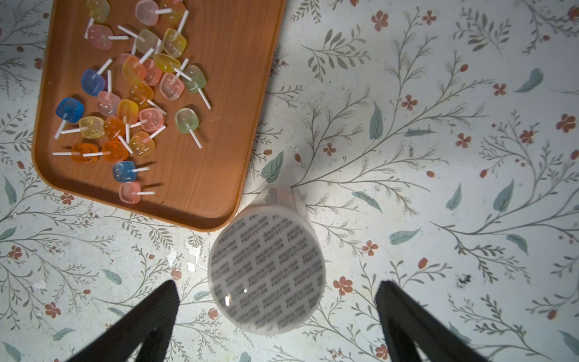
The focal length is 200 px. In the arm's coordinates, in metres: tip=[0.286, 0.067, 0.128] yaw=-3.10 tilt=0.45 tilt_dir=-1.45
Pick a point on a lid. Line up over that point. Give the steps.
Lid: pixel (266, 260)
Where the gripper would land: (281, 293)
Error right in the picture ≈ -0.007 m
Error up in the picture ≈ 0.015 m
Picture right, in the arm's axes = (cos(yaw), sin(yaw)) = (cos(-3.10), sin(-3.10)) = (-0.999, -0.042)
Picture up, in the arm's axes = (-sin(yaw), cos(yaw)) = (0.042, -0.999)
Move = error right × picture right + error up × picture up = -0.007 × (-0.999, -0.042) + 0.015 × (0.042, -0.999) = (0.008, -0.015) m
Goal = tip + move = (0.286, 0.067) + (0.008, -0.015) = (0.294, 0.052) m
Distance to move = √(0.008² + (-0.015)²) = 0.017 m
Lined up to begin with (within 0.02 m)? 0.017 < 0.02, so yes
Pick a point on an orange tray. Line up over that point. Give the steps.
Orange tray: pixel (196, 179)
Where the gripper would land: (281, 293)
Error right in the picture ≈ -0.094 m
Error up in the picture ≈ 0.047 m
Picture right, in the arm's axes = (cos(yaw), sin(yaw)) = (cos(-3.10), sin(-3.10)) = (-0.999, -0.042)
Picture up, in the arm's axes = (-sin(yaw), cos(yaw)) = (0.042, -0.999)
Move = error right × picture right + error up × picture up = -0.094 × (-0.999, -0.042) + 0.047 × (0.042, -0.999) = (0.096, -0.043) m
Goal = tip + move = (0.286, 0.067) + (0.096, -0.043) = (0.382, 0.024) m
Distance to move = √(0.096² + (-0.043)²) = 0.105 m
Lined up to begin with (within 0.02 m)? 0.105 ≥ 0.02, so no
